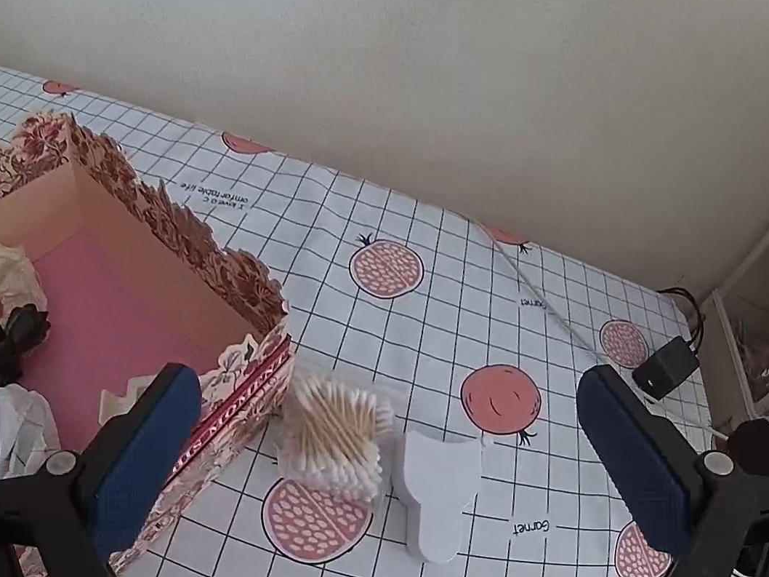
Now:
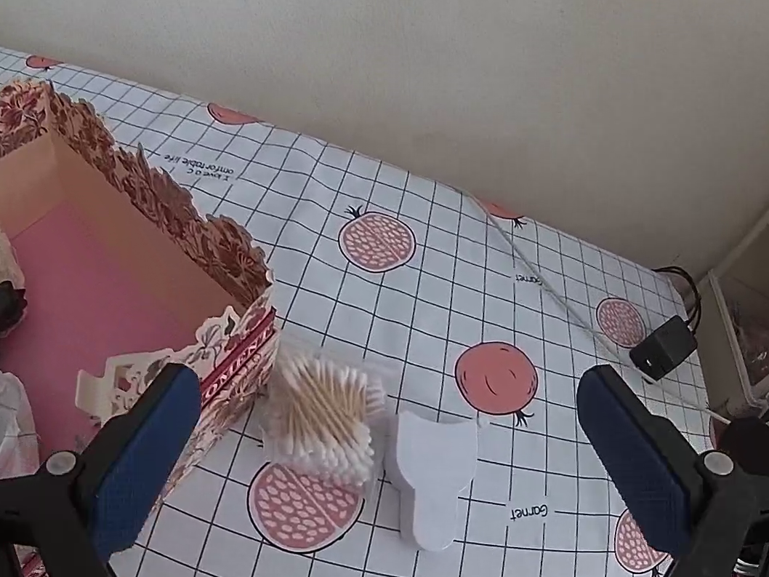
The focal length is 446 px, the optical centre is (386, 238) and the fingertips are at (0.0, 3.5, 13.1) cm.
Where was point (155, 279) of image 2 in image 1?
[174, 304]
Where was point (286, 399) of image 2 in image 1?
[299, 419]
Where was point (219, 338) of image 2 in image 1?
[239, 363]
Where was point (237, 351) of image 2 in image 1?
[255, 374]
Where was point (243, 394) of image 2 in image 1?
[259, 414]
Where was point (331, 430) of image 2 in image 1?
[341, 448]
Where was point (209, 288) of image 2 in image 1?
[228, 316]
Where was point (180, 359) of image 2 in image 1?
[203, 379]
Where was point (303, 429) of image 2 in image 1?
[316, 447]
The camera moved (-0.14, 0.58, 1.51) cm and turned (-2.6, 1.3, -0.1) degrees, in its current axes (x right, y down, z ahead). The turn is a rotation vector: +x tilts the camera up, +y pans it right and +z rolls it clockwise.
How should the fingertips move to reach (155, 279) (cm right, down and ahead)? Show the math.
In image 1: (174, 304)
Lens distortion: too large to triangulate
Depth by eye ≈ 25.4 cm
Right of the camera ≈ -14.6 cm
Down from the camera ≈ 2.5 cm
Offset = (right, down, depth) - fingertips = (-14.6, 2.5, 25.4) - (0.0, 3.5, 13.1) = (-14.6, -1.0, 12.3) cm
Between the fingers? no
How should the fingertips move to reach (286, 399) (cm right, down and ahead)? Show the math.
In image 1: (299, 419)
Lens distortion: small
Corrected for the turn = (299, 419) rotated by (2.6, -1.3, 0.1) degrees = (290, 396)
Shift in x = 290 - 286 = 4 px, too small to triangulate
Depth by eye ≈ 23.1 cm
Right of the camera ≈ -5.5 cm
Down from the camera ≈ 8.8 cm
Offset = (right, down, depth) - fingertips = (-5.5, 8.8, 23.1) - (0.0, 3.5, 13.1) = (-5.5, 5.3, 10.0) cm
Between the fingers? no
